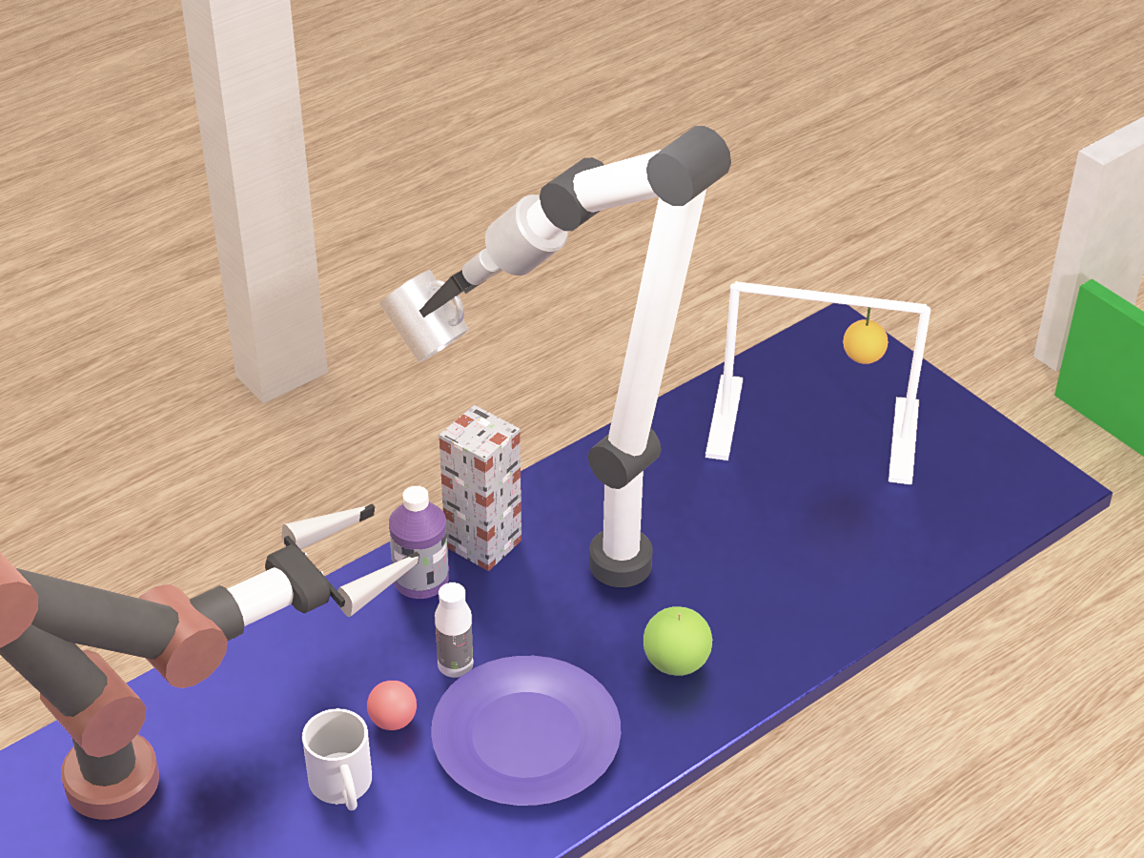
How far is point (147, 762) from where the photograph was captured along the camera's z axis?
217.7cm

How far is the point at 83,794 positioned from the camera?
2.14 meters

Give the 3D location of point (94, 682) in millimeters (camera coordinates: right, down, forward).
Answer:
(-501, 266, 2048)

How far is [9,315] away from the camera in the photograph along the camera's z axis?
3891mm

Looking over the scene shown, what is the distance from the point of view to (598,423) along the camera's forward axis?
3668 millimetres

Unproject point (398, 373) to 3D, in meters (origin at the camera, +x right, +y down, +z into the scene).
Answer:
(-0.336, -0.108, 3.770)

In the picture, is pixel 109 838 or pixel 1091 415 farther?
pixel 1091 415

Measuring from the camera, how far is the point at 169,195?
4.19 metres

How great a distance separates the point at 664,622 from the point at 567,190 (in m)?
0.52

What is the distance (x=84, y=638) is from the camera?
2.00 m

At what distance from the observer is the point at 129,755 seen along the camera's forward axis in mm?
2150

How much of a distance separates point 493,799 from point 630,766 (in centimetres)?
16.5

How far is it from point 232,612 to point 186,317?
1.82 m

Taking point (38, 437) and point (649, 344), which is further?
point (38, 437)

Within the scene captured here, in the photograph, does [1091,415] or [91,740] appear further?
[1091,415]

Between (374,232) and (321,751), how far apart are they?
80.62 inches

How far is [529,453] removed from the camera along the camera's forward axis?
3.61 meters
